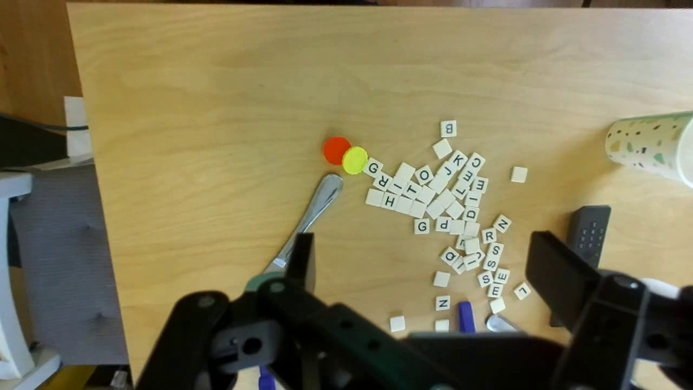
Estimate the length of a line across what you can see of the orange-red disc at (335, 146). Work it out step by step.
Real size ≈ 3.2 cm
Opposite edges: (328, 162), (341, 137)
Size in the image = √((341 - 328)² + (162 - 137)²) = 28 px
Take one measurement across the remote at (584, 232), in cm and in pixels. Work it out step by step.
Real size ≈ 4.7 cm
Opposite edges: (568, 229), (605, 237)
Size in the image = √((605 - 568)² + (237 - 229)²) = 38 px
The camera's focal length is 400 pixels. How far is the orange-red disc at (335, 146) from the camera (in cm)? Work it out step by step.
Distance from the camera = focal length · real size / size in the image = 400 · 3.2 / 28 = 45.7 cm
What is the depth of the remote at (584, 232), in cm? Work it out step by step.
Distance from the camera = focal length · real size / size in the image = 400 · 4.7 / 38 = 49.5 cm
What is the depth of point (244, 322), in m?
0.110
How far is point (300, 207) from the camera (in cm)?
45.9
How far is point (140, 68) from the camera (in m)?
0.407
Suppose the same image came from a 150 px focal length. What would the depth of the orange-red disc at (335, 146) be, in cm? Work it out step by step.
Distance from the camera = focal length · real size / size in the image = 150 · 3.2 / 28 = 17.1 cm
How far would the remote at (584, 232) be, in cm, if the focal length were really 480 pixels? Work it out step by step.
Distance from the camera = focal length · real size / size in the image = 480 · 4.7 / 38 = 59.4 cm
